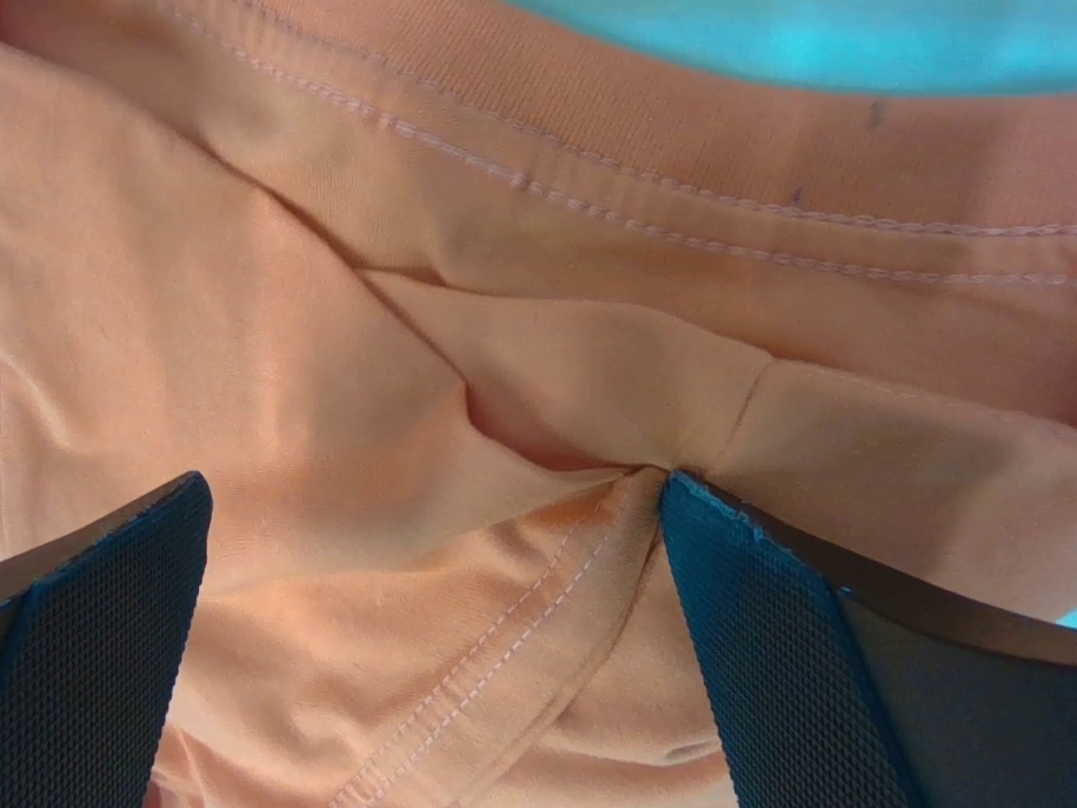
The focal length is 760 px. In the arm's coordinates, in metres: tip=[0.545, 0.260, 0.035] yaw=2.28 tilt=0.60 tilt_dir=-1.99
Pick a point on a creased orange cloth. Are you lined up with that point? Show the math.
Creased orange cloth: pixel (330, 240)
Where the gripper would land if it went straight down: (440, 468)
Error right in the picture ≈ -0.026 m
Error up in the picture ≈ 0.042 m
Picture right, in the arm's axes = (cos(yaw), sin(yaw)) = (cos(2.28), sin(2.28)) = (-0.651, 0.759)
Picture up, in the arm's axes = (-sin(yaw), cos(yaw)) = (-0.759, -0.651)
Move = error right × picture right + error up × picture up = -0.026 × (-0.651, 0.759) + 0.042 × (-0.759, -0.651) = (-0.015, -0.047) m
New position = tip + move = (0.545, 0.260) + (-0.015, -0.047) = (0.530, 0.213) m
Length of the move = √((-0.015)² + (-0.047)²) = 0.049 m
Lined up (within 0.02 m)? 0.049 ≥ 0.02, so no
